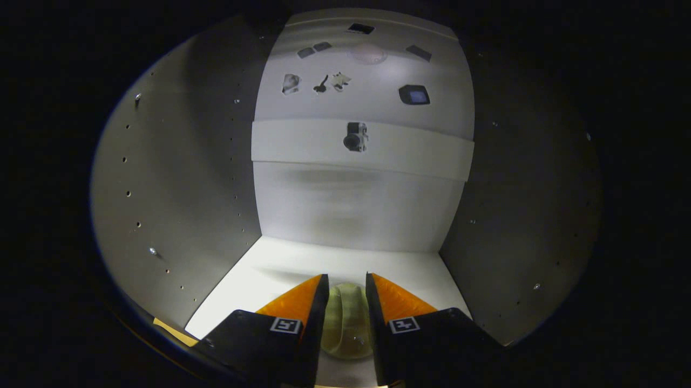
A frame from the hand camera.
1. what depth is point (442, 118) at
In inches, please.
8.0in
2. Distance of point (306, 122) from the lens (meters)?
0.219m
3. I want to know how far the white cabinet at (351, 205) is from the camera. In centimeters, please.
26.3cm
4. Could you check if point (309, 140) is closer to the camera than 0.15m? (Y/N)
N
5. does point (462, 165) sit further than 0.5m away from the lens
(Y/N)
N
